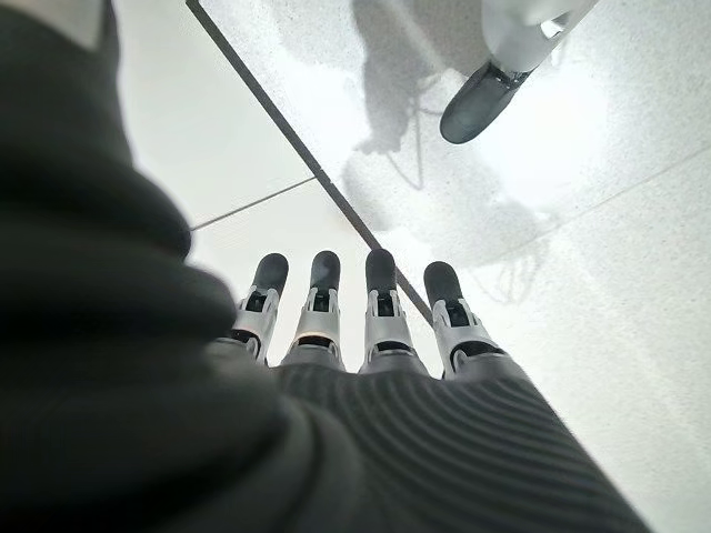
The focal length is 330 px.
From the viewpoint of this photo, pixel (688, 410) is 524 mm away.
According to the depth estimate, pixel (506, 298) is 563 mm from the camera.
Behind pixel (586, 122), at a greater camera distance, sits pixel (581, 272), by 69 mm.
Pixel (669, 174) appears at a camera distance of 436 mm.
